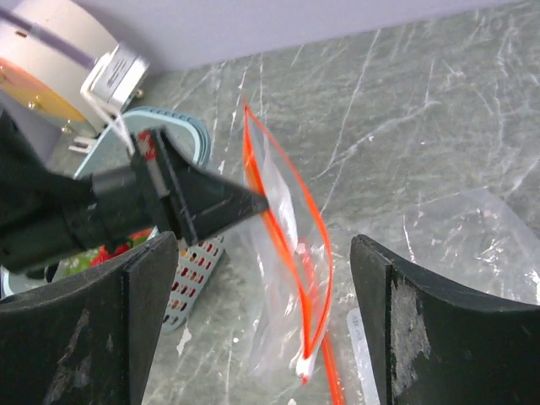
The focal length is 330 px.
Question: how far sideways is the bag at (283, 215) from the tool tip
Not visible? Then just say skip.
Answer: 0.9 centimetres to the right

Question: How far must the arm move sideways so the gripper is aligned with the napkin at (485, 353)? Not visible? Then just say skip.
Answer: skip

